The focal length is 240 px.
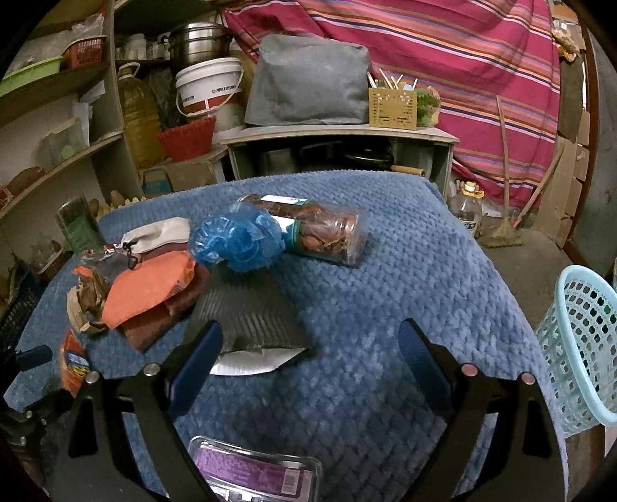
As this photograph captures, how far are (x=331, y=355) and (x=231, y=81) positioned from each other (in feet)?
3.335

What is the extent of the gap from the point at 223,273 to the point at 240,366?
0.224 feet

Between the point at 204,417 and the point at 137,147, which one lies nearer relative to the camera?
the point at 204,417

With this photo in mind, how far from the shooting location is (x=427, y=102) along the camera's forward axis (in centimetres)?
69.2

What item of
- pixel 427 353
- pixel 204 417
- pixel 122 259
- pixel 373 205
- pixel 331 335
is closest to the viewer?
pixel 427 353

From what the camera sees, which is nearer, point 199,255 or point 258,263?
point 199,255

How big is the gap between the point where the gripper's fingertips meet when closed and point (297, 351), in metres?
0.037

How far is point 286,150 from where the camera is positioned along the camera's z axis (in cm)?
79.9

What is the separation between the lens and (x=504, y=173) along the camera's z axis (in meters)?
0.921

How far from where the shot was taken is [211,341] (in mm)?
94

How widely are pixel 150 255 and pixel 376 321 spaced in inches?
9.10

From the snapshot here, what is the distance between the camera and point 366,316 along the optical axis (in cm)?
18.4

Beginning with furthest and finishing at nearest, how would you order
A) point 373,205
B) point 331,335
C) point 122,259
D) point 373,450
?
point 373,205, point 122,259, point 331,335, point 373,450

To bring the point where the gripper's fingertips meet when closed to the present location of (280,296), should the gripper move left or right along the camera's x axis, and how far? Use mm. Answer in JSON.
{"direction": "left", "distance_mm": 22}

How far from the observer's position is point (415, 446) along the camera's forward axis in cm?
9.7

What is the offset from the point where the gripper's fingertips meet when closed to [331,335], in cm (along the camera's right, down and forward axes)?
(1.5, 2.6, 4.5)

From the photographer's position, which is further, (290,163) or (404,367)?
(290,163)

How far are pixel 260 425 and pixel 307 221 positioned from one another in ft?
0.583

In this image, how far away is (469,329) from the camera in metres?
0.155

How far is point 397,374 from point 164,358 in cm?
18.5

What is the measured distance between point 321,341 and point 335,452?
8.5cm

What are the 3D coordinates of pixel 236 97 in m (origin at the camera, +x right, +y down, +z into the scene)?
(-0.304, -0.647, 0.801)

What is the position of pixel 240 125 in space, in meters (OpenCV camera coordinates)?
(-0.297, -0.547, 0.877)

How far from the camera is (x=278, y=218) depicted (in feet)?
0.770

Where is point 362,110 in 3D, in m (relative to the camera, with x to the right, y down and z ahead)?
(0.170, -0.464, 0.657)

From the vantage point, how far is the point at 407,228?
0.881 ft

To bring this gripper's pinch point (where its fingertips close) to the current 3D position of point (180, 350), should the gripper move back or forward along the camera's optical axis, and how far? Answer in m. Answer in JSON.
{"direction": "back", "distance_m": 0.051}
